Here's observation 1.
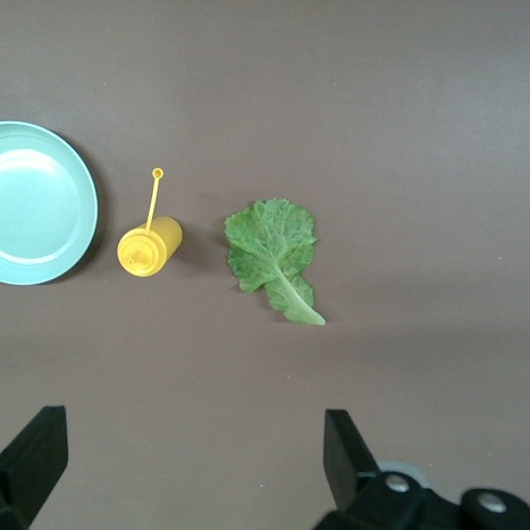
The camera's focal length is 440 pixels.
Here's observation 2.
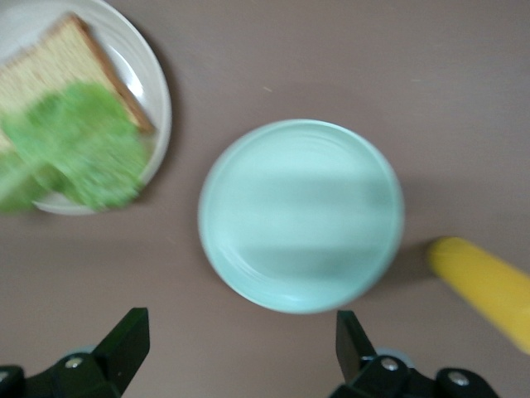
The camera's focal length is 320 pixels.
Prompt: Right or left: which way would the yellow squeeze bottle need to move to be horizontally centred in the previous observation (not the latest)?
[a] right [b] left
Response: a

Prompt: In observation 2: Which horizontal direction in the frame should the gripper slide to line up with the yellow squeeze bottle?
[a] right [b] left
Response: a

